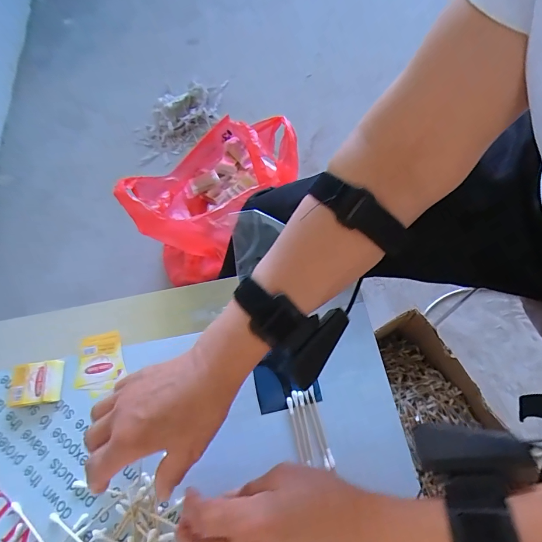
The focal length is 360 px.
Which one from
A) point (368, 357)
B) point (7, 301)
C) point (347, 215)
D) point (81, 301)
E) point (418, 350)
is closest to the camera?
point (347, 215)

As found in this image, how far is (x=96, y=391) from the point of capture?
14.27 inches

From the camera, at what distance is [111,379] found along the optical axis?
365 millimetres

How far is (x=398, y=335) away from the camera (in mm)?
764

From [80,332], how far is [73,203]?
920mm

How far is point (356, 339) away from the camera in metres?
0.354

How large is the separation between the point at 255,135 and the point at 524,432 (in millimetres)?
846

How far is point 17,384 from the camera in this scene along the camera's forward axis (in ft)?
1.185

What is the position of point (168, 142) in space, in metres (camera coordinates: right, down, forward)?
(-0.324, -0.407, 1.139)

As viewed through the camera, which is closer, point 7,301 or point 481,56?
point 481,56

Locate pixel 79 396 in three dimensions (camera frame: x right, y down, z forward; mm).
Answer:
(-192, 126, 361)

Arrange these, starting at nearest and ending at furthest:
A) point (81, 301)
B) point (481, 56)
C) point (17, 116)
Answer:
1. point (481, 56)
2. point (81, 301)
3. point (17, 116)

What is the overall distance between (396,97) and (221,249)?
605 millimetres

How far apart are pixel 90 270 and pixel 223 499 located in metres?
1.064

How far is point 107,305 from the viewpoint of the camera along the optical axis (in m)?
0.400

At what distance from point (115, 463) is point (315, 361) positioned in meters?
0.164

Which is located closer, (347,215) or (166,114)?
(347,215)

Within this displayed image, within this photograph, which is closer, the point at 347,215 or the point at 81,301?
the point at 347,215

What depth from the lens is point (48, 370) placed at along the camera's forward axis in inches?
14.33

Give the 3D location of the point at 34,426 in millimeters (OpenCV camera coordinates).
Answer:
(-232, 152, 353)

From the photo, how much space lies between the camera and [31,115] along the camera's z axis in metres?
1.268

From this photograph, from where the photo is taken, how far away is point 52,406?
0.358 meters

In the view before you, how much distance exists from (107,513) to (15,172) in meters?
1.220
